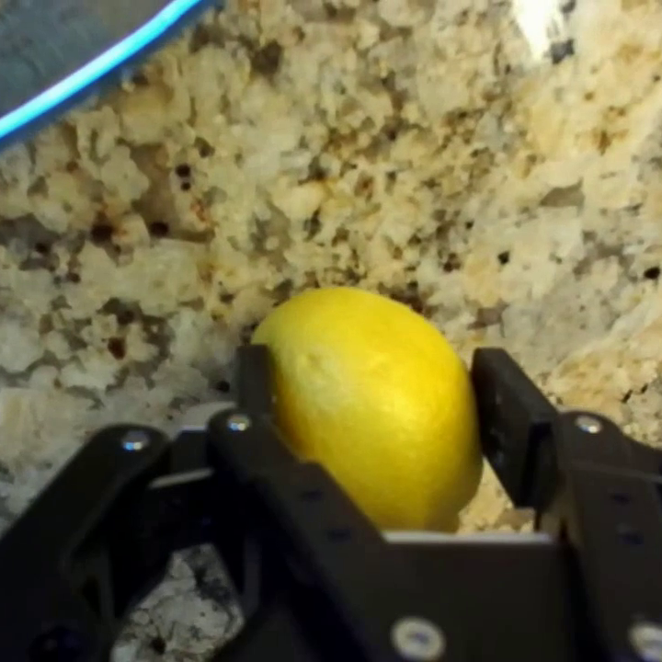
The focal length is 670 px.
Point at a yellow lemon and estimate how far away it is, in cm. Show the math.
Pixel: (385, 431)
Opposite edges: (272, 310), (478, 489)
Apparent span = √((478 - 272)² + (489 - 310)²) = 273 px
Real span ≈ 6.5 cm
Depth = focal length × real span / apparent span = 670 × 6.5 / 273 = 16.0 cm
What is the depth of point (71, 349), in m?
0.193
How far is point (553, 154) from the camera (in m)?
0.193
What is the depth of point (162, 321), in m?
0.194
